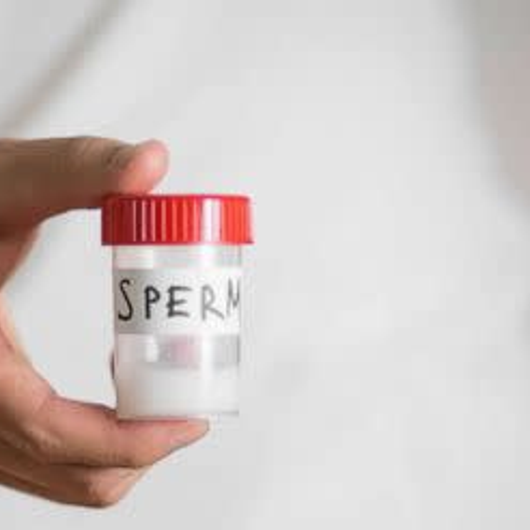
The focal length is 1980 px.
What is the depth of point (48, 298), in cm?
80.1
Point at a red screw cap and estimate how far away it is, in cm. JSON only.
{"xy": [175, 220], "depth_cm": 59.7}
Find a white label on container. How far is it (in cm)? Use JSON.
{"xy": [177, 300], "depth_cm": 60.4}
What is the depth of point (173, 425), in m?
0.608
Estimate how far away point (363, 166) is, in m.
0.901
